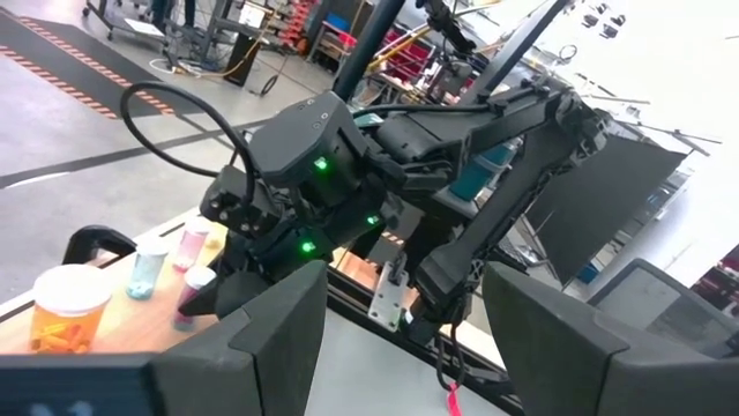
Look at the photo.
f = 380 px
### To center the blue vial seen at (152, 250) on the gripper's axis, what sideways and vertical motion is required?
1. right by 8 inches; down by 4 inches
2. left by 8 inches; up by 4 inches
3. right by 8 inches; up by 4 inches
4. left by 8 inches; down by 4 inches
4. left by 8 inches; down by 4 inches

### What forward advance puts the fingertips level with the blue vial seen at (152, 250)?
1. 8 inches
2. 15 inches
1. 8 inches

